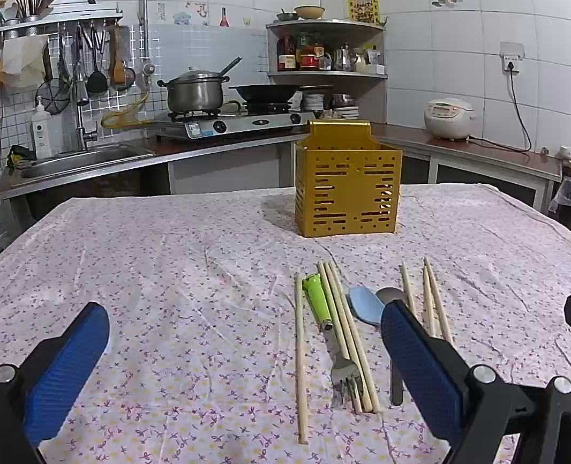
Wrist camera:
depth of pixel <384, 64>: 184.1 cm
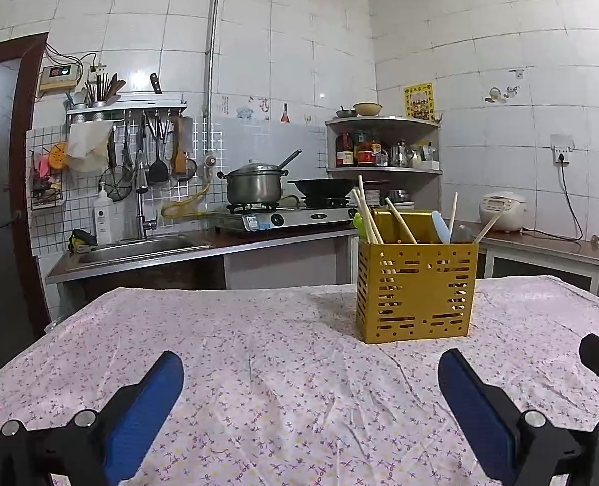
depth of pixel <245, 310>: 48.2 cm
